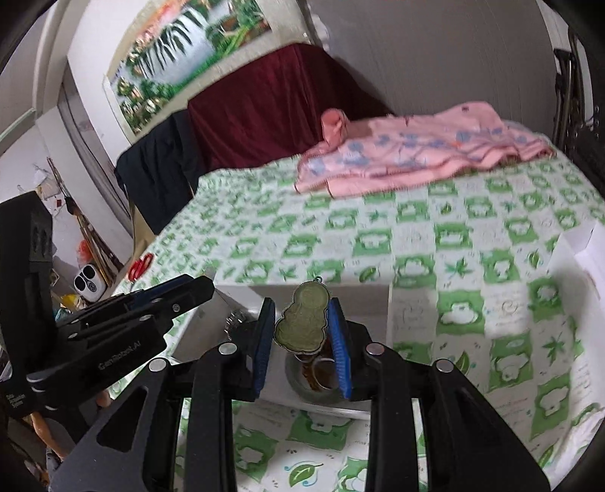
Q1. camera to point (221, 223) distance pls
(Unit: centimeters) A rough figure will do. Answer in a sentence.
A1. I'd estimate 44 cm.

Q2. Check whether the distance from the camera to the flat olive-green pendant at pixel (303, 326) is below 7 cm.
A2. no

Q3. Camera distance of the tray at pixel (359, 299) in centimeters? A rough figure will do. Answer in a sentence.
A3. The depth is 18 cm.

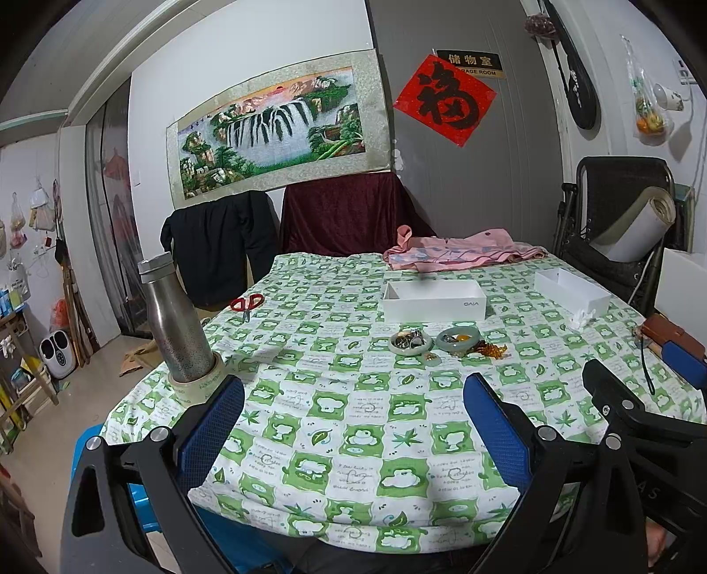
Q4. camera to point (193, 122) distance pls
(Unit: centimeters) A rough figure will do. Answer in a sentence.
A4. I'd estimate 101 cm.

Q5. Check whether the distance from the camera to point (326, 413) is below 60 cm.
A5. yes

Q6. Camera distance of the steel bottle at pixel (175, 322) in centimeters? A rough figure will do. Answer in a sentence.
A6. The depth is 29 cm.

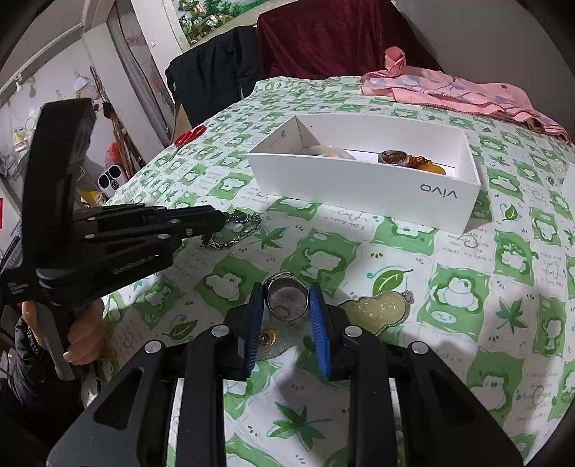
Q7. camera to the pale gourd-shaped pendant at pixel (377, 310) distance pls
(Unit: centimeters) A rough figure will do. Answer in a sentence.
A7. I'd estimate 11 cm.

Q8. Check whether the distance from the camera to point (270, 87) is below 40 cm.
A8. no

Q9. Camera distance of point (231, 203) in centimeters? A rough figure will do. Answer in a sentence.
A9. The depth is 22 cm.

